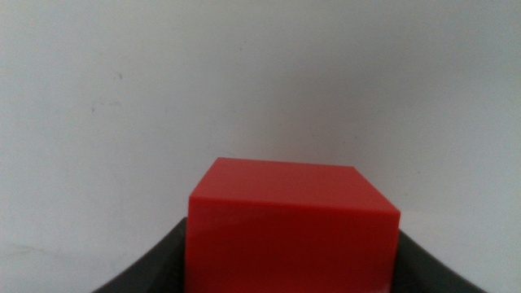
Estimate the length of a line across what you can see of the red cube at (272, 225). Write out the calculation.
True size ~ 5.3 cm
Edges: (187, 225), (397, 225)
Apparent size = 397 - 187 = 210 px
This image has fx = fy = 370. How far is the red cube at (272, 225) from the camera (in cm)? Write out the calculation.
Depth = focal length * true size / apparent size = 370 * 5.3 / 210 = 9.3 cm
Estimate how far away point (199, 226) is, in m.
0.094
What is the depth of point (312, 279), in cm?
9.6
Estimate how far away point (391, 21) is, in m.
0.151
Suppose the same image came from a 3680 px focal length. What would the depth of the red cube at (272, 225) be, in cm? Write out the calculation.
Depth = focal length * true size / apparent size = 3680 * 5.3 / 210 = 92.9 cm
